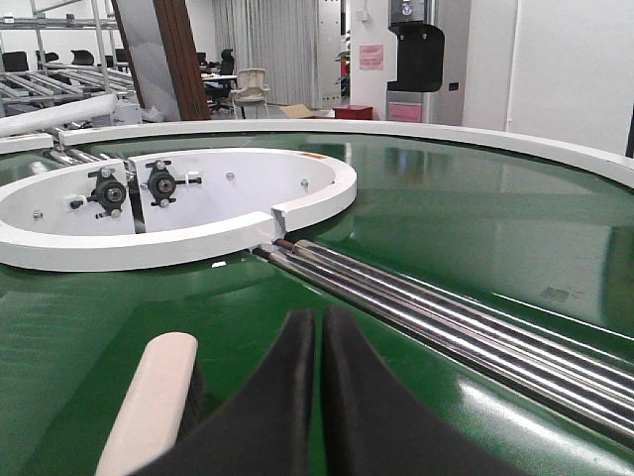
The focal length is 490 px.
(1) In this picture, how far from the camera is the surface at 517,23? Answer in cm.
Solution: approximately 325.3 centimetres
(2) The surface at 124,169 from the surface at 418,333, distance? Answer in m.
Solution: approximately 0.803 metres
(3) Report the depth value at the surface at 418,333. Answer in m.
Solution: approximately 0.462 metres
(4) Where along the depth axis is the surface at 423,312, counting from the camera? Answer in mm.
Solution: approximately 496 millimetres
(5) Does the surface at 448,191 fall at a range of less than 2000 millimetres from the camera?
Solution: yes
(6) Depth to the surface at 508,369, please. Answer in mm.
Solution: approximately 409 millimetres
